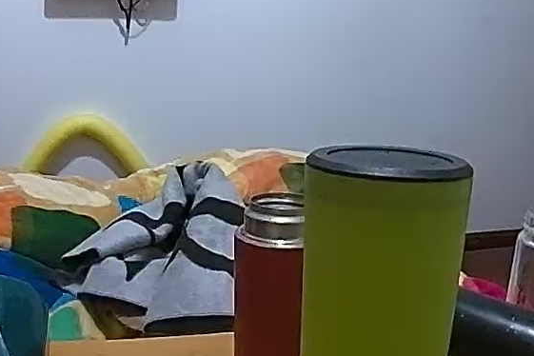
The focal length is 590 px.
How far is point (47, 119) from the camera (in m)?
1.771
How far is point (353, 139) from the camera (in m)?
2.134
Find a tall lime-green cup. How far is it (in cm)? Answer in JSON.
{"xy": [384, 211], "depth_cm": 20.2}
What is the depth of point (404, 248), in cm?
20.6
